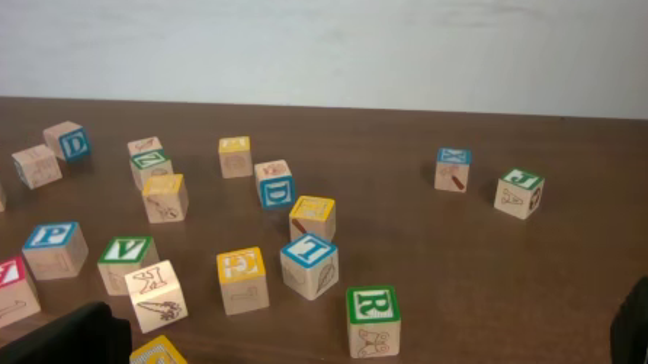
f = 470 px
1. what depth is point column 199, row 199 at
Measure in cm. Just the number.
46.0
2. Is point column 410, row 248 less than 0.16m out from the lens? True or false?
False
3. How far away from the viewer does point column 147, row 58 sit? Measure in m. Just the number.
0.650
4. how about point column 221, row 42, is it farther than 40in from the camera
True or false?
False
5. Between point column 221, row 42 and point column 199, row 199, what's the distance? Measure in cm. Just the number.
25.7
